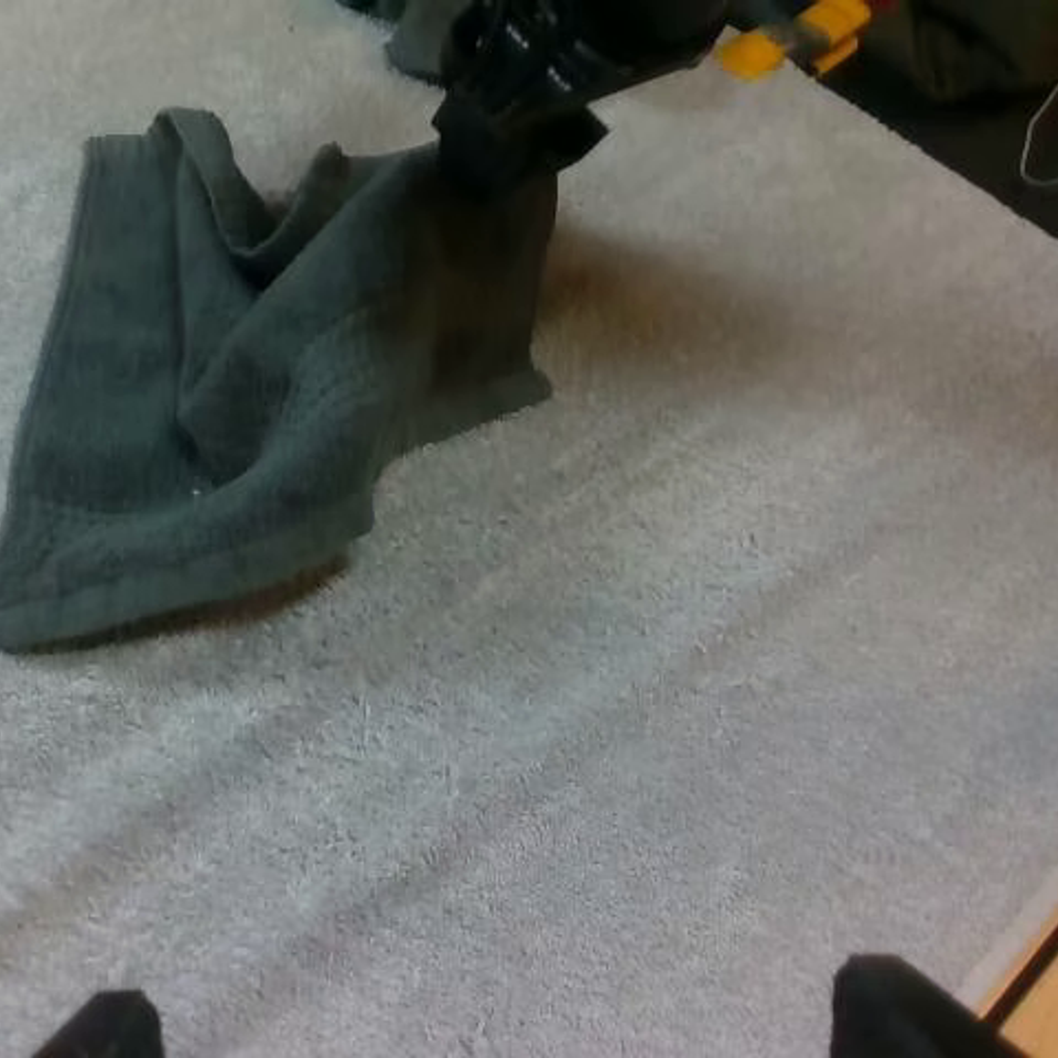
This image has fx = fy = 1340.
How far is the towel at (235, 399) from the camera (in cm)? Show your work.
Real size ≈ 15.8 cm
Edge pixels: (36, 371), (457, 431)
Apparent size = sqrt((457 - 36)^2 + (431 - 371)^2) = 425 px
Depth = focal length * real size / apparent size = 1340 * 15.8 / 425 = 49.8 cm
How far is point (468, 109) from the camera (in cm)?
42.6
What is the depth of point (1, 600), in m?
0.439
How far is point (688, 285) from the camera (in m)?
0.584
